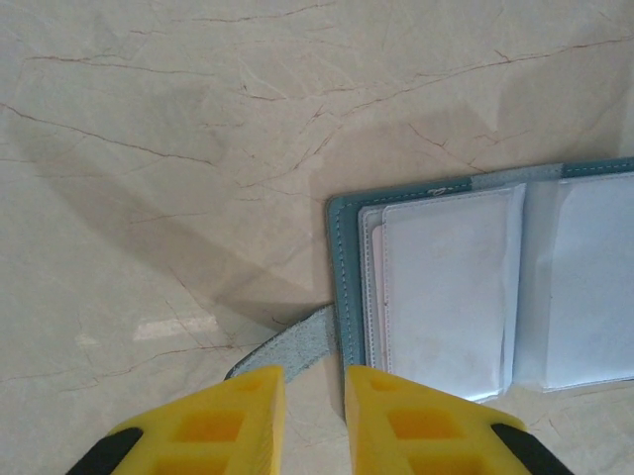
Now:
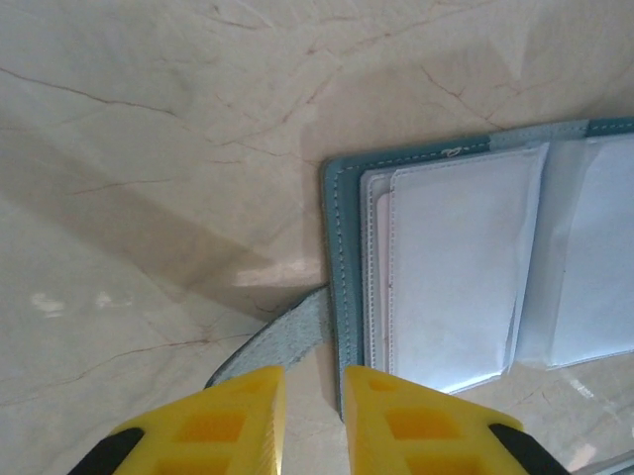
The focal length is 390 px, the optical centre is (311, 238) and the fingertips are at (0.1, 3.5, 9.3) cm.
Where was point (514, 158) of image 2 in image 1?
[491, 197]
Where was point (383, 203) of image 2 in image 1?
[377, 233]
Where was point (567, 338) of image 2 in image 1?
[562, 362]
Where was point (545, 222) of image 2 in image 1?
[529, 253]
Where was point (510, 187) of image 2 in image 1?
[490, 221]
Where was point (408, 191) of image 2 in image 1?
[398, 223]
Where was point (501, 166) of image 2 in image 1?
[480, 203]
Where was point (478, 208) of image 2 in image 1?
[462, 239]
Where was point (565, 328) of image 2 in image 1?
[557, 352]
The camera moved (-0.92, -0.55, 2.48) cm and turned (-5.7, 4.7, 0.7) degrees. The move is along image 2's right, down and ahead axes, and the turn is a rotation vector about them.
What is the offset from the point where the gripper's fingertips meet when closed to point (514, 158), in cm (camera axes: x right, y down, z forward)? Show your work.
Same point in image 1: (491, 197)
Lens distortion: small
With the camera's turn undone = (491, 197) rotated by (5.7, -4.7, -0.7) degrees = (455, 157)
Parallax in x = 455 − 514 = -59 px
Pixels from centre = 455 − 311 = 144 px
Depth = (focal length × move right − pixels from centre × move ahead) ÷ parallax = (390 × (-0.92) − 144 × 2.48) ÷ (-59) = (-358.8 − 357.12) ÷ (-59) = -715.92 ÷ (-59) = 12.1 cm
Right of the camera = (x − centre x) × depth ÷ focal length = (514 − 311) × 12.1 ÷ 390 = 6.3 cm
Down from the camera = (y − centre y) × depth ÷ focal length = (158 − 238) × 12.1 ÷ 390 = -2.5 cm
Offset = (right, down, depth) − fingertips = (6.3, -2.5, 12.1) − (0.1, 3.5, 9.3) = (6.2, -6.0, 2.8) cm
If I closed now, would that point be between the fingertips? no
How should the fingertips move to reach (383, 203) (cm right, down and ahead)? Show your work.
Same point in image 1: (377, 233)
Lens distortion: small
With the camera's turn undone = (377, 233) rotated by (5.7, -4.7, -0.7) degrees = (344, 194)
Parallax in x = 344 − 383 = -39 px
Pixels from centre = 344 − 311 = 33 px
Depth = (focal length × move right − pixels from centre × move ahead) ÷ parallax = (390 × (-0.92) − 33 × 2.48) ÷ (-39) = (-358.8 − 81.84) ÷ (-39) = -440.64 ÷ (-39) = 11.3 cm
Right of the camera = (x − centre x) × depth ÷ focal length = (383 − 311) × 11.3 ÷ 390 = 2.1 cm
Down from the camera = (y − centre y) × depth ÷ focal length = (203 − 238) × 11.3 ÷ 390 = -1.0 cm
Offset = (right, down, depth) − fingertips = (2.1, -1.0, 11.3) − (0.1, 3.5, 9.3) = (2.0, -4.5, 2.0) cm
If I closed now, would that point be between the fingertips? no
